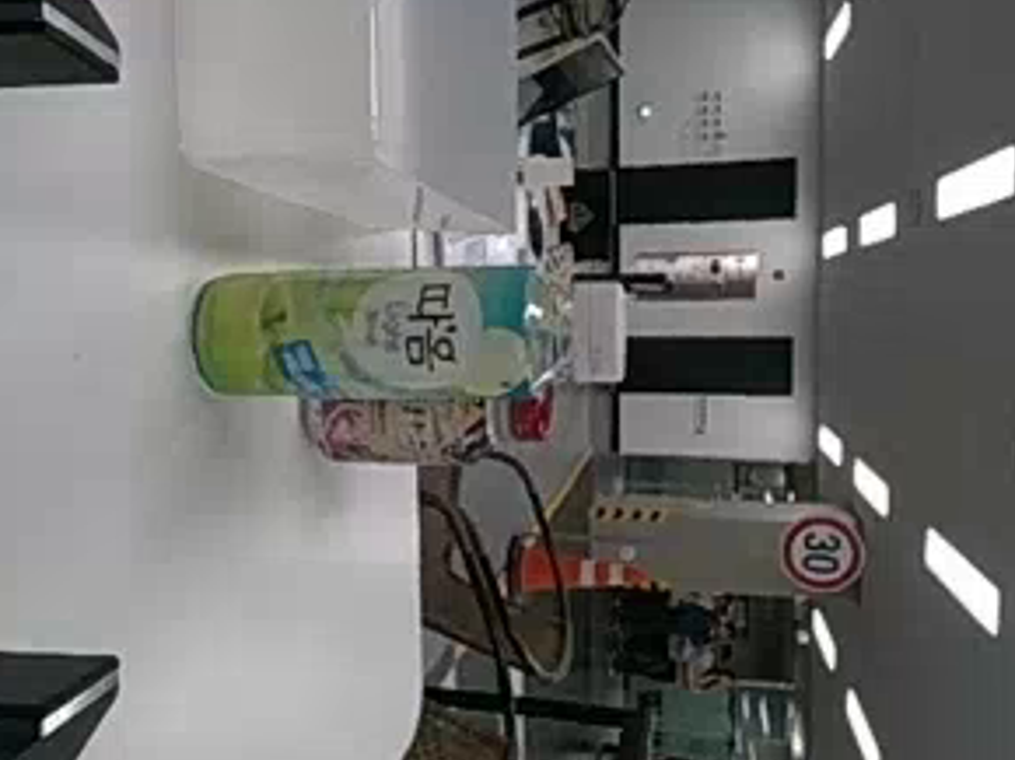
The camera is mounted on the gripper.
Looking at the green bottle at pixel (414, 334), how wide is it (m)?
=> 0.052 metres
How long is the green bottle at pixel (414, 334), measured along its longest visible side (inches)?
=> 6.5 inches
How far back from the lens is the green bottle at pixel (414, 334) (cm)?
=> 30.3 centimetres
